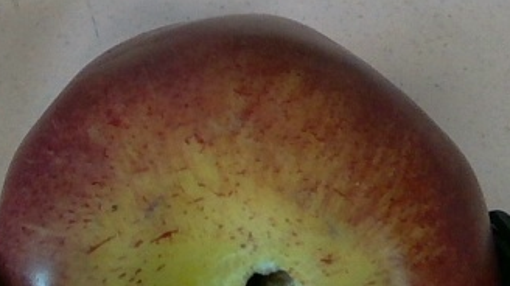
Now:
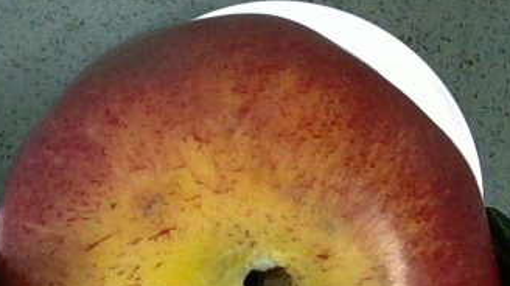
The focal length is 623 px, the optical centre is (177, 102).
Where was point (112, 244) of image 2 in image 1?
moved
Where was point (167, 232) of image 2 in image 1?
moved
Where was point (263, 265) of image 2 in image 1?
moved
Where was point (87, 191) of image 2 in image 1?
moved
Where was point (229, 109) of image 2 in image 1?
moved
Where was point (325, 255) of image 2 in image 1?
moved
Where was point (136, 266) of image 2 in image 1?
moved
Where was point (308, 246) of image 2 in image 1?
moved
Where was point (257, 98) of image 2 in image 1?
moved
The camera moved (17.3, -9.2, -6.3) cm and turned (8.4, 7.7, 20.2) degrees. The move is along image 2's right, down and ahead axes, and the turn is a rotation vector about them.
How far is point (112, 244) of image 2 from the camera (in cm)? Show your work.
Same point in image 1: it moved, so can't triangulate
Depth ≈ 7.5 cm
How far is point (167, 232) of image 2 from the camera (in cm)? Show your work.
Same point in image 1: it moved, so can't triangulate
Depth ≈ 7.4 cm
